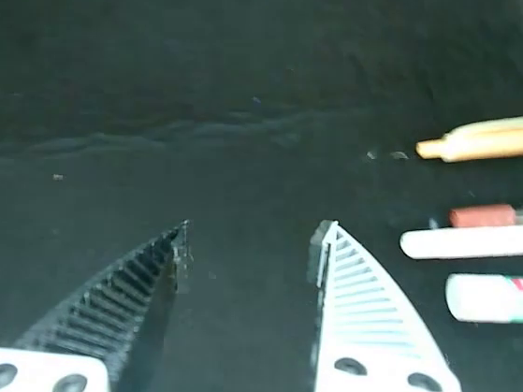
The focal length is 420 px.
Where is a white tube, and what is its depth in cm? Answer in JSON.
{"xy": [453, 241], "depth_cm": 21.0}
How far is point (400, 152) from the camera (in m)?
0.219
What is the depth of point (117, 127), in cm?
22.7
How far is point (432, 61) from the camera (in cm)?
21.4
